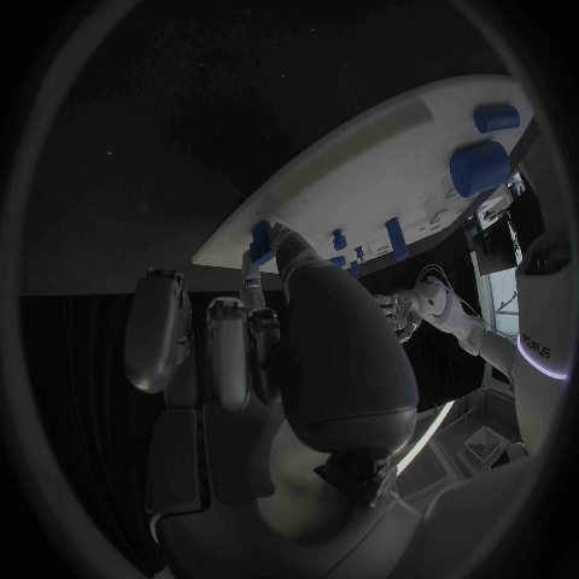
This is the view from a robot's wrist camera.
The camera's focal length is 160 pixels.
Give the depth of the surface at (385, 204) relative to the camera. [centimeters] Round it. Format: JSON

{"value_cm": 12}

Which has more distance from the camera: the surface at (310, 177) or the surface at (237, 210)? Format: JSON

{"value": "surface at (237, 210)"}

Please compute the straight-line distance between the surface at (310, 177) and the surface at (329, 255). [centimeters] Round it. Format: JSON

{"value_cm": 20}

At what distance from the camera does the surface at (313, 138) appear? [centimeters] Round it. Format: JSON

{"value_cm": 8}

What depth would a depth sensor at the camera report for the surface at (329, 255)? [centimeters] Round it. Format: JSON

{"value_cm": 27}

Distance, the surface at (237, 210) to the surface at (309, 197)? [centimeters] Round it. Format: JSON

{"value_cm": 6}

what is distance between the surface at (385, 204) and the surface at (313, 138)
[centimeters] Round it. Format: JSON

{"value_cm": 9}

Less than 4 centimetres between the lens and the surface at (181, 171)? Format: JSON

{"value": false}

